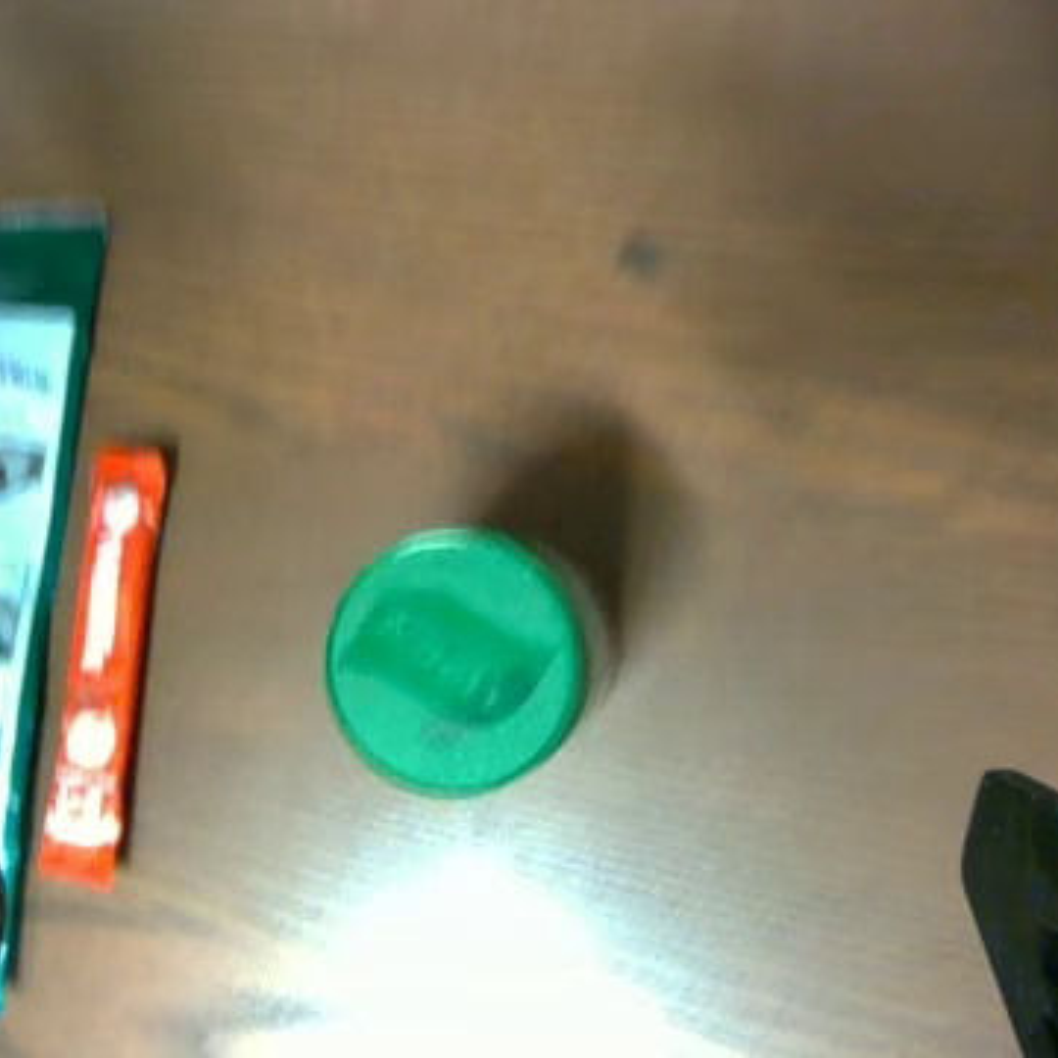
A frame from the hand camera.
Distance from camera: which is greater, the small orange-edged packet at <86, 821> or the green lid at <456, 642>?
small orange-edged packet
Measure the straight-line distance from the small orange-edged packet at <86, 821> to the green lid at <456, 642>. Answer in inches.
7
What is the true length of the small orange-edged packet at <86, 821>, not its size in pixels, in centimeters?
16
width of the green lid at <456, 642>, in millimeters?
66
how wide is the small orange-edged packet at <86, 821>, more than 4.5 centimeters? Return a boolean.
false
